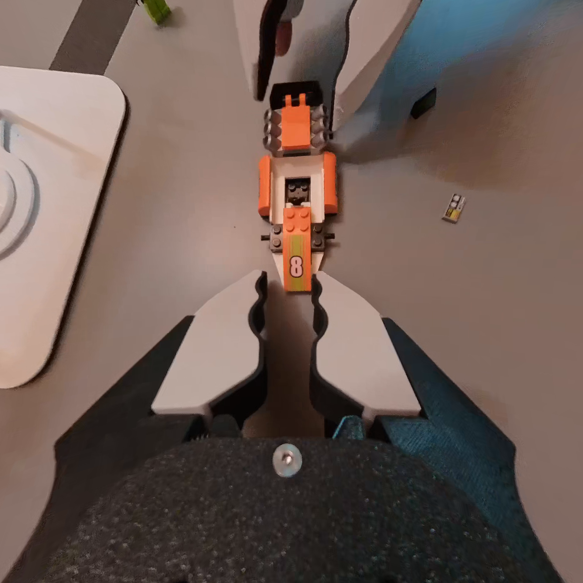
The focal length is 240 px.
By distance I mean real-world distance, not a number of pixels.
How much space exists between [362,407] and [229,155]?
0.568 feet

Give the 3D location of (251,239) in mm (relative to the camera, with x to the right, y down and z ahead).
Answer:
(-26, -34, 159)

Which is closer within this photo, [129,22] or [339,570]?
[339,570]

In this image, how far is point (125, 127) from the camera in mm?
178

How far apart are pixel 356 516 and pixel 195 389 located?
4.6 centimetres

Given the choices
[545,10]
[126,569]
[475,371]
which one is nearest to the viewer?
[126,569]

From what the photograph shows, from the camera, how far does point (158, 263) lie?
0.162 m

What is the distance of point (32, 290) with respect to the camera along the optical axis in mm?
163

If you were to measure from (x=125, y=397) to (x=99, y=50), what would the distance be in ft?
0.886

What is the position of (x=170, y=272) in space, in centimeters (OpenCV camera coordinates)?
(-7.9, -1.3, 16.1)

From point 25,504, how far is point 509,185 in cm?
35.1

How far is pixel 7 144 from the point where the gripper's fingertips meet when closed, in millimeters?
233

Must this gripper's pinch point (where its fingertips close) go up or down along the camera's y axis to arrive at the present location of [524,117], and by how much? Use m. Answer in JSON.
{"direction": "up", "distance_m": 0.098}

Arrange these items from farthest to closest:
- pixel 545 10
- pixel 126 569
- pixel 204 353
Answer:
pixel 545 10
pixel 204 353
pixel 126 569

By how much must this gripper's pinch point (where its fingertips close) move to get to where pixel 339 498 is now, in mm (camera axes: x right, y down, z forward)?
(10, 46, -100)

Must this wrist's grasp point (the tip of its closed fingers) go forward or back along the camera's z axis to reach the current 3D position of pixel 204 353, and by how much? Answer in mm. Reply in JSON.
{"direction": "back", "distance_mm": 67}

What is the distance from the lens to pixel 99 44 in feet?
0.624

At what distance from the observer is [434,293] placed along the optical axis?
0.143 meters

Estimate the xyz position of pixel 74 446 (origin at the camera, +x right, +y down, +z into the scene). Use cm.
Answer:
(-4.7, 3.4, 5.3)

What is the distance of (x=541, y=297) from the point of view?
137 mm

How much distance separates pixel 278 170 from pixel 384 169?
0.223ft

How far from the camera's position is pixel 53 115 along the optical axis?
18.1 centimetres

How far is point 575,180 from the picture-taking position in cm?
14.4

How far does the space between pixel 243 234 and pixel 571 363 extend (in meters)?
0.198

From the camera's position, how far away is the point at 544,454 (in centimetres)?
12.7

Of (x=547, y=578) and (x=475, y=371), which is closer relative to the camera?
(x=547, y=578)

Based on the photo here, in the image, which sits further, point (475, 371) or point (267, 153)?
point (267, 153)
